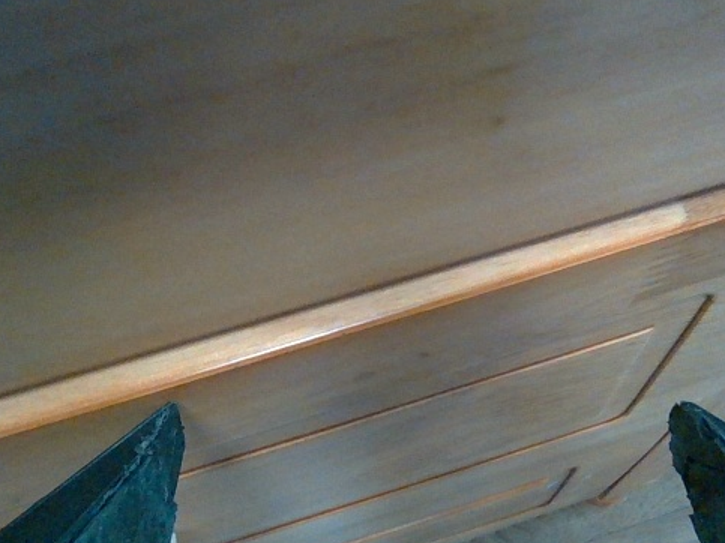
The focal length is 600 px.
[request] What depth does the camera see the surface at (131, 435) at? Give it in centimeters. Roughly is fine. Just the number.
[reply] 8
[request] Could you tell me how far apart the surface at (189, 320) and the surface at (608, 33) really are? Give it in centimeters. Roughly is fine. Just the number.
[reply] 7
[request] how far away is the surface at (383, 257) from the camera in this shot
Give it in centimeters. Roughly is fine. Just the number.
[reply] 9
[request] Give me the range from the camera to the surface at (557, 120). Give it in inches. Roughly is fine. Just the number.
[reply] 3
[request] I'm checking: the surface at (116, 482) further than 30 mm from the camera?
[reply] Yes.
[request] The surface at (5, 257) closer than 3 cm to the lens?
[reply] No.
